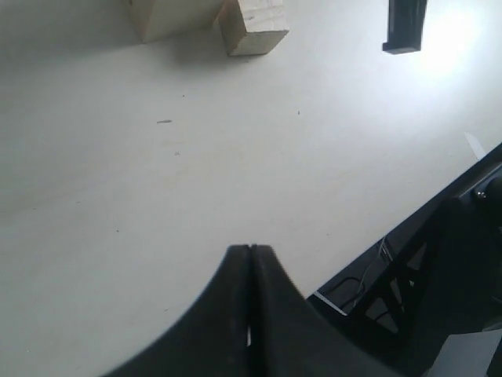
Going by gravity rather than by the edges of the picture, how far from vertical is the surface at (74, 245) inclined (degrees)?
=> Roughly 90°.
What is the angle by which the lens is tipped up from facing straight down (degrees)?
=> Roughly 25°.
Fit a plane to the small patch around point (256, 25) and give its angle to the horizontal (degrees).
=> Roughly 0°.
